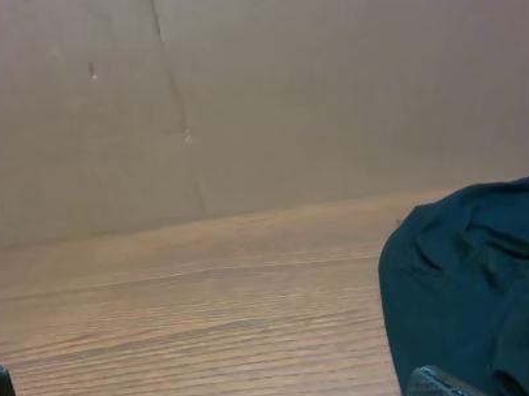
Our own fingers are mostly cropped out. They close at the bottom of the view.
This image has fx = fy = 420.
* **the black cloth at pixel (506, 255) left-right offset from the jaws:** 28 cm to the right.
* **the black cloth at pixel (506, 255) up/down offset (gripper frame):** 11 cm down.
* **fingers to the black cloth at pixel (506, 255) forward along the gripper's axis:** 28 cm.
